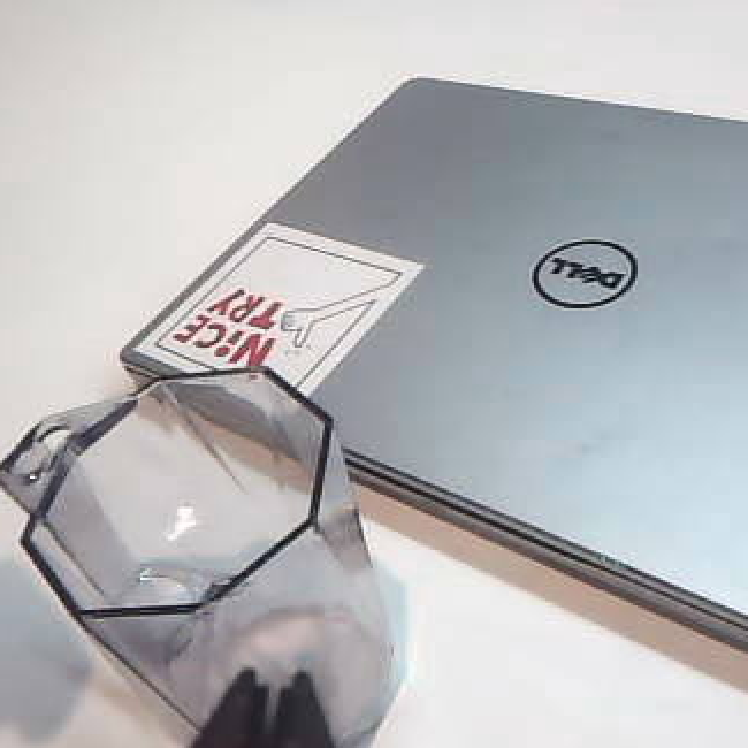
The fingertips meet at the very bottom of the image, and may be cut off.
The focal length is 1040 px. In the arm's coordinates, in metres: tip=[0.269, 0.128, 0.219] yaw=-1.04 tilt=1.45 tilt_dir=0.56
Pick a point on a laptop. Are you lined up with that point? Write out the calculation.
Laptop: pixel (707, 357)
Spot straight below the gripper: below the image
Gap right in the image ≈ 0.085 m
Gap up in the image ≈ 0.222 m
Image right, in the arm's axes = (cos(yaw), sin(yaw)) = (cos(-1.04), sin(-1.04)) = (0.506, -0.862)
Image up, in the arm's axes = (-sin(yaw), cos(yaw)) = (0.862, 0.506)
Move = gap right × image right + gap up × image up = 0.085 × (0.506, -0.862) + 0.222 × (0.862, 0.506) = (0.234, 0.039) m
New position = tip + move = (0.269, 0.128) + (0.234, 0.039) = (0.503, 0.167) m
Length of the move = √(0.234² + 0.039²) = 0.237 m
Lined up (within 0.02 m)? 0.237 ≥ 0.02, so no
